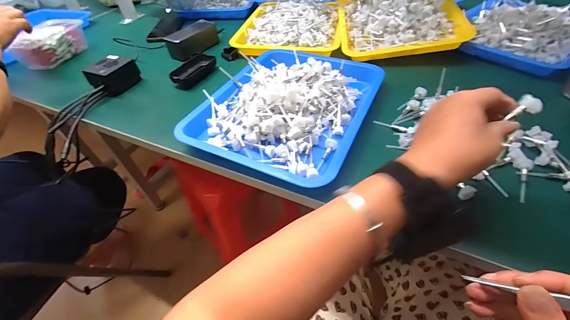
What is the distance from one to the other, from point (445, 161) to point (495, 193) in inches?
7.33

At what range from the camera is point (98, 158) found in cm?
118.6

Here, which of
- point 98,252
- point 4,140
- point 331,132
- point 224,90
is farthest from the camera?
point 98,252

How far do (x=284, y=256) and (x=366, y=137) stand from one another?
0.28 metres

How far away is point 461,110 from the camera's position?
0.23m

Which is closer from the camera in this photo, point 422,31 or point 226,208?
point 422,31

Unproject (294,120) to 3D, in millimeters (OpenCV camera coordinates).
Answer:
(15, -60, 390)

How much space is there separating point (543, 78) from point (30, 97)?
1.20 m

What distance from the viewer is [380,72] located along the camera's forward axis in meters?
0.48

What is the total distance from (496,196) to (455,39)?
36.5 cm

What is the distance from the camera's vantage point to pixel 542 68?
464 millimetres

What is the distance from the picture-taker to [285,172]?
35.9 cm

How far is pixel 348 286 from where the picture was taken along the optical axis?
482mm

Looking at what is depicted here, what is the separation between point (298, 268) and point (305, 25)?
0.60 meters

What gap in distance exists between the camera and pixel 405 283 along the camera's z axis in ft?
1.71

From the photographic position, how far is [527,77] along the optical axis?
490mm

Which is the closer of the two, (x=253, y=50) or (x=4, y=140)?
(x=253, y=50)

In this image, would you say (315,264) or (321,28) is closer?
(315,264)

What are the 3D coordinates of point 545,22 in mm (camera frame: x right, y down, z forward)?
(519, -275, 515)

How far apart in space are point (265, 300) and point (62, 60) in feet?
2.70

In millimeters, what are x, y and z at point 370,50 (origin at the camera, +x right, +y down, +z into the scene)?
(188, -242, 570)

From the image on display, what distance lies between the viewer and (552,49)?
502mm

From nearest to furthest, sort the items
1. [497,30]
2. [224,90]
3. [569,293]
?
[569,293] → [224,90] → [497,30]
